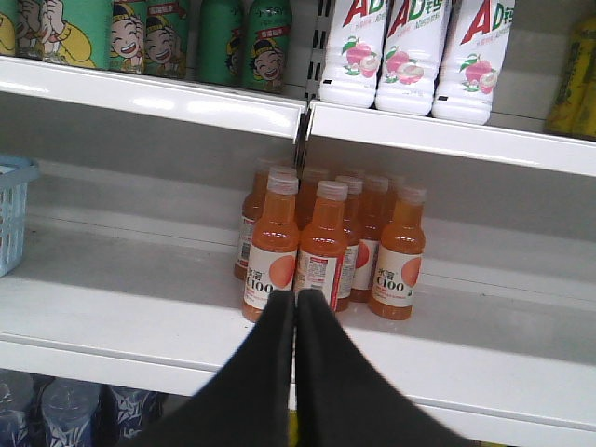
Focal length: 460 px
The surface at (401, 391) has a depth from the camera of 0.52 m.
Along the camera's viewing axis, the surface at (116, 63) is 0.52 m out.
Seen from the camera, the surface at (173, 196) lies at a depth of 0.82 m.
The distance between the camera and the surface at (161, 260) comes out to 0.77 m.
